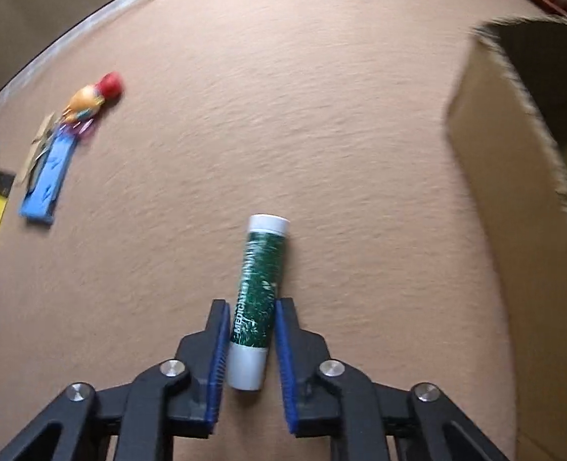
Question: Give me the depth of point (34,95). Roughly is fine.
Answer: about 0.22 m

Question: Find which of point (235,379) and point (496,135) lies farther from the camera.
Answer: point (235,379)

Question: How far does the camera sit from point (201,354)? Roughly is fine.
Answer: about 0.09 m

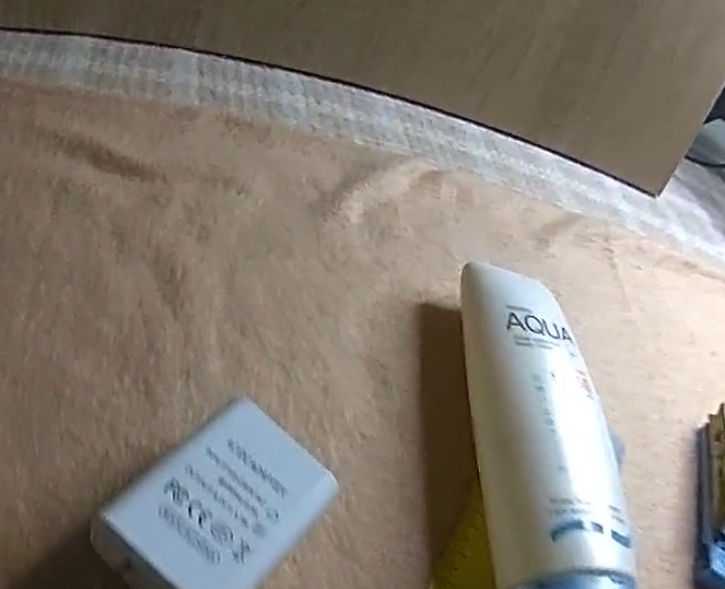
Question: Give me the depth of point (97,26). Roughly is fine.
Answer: about 0.28 m

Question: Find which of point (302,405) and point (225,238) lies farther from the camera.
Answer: point (225,238)

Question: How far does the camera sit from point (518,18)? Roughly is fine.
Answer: about 0.32 m

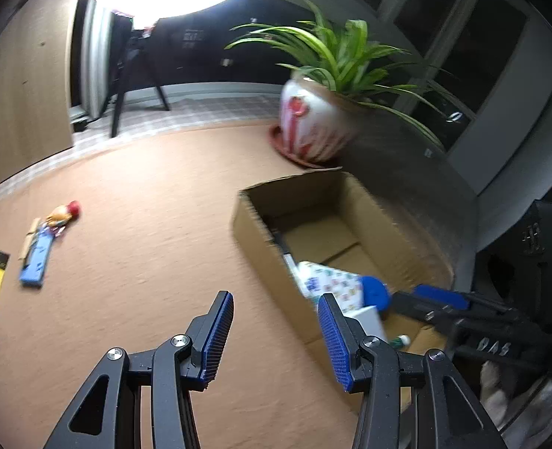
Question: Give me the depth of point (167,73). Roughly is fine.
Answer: about 0.42 m

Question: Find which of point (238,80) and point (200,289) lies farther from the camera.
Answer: point (238,80)

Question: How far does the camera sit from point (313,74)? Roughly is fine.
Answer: about 0.29 m

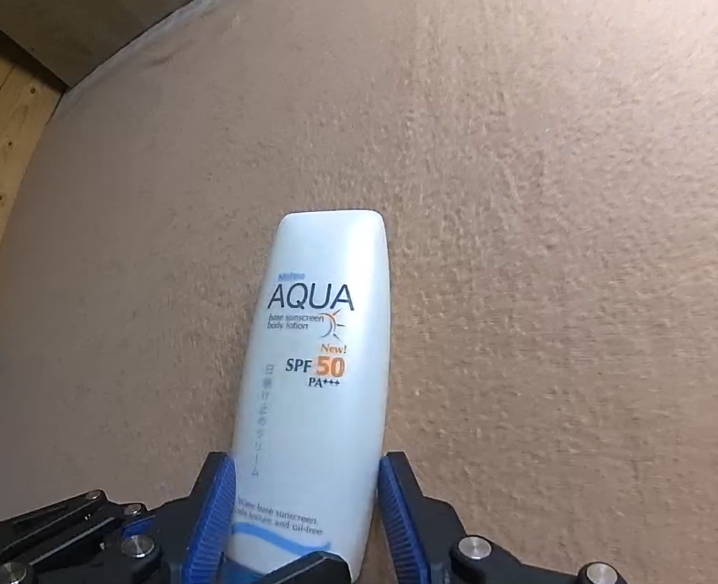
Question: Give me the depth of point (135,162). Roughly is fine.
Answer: about 0.26 m

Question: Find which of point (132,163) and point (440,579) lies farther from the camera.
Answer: point (132,163)

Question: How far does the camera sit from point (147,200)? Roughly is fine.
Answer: about 0.24 m

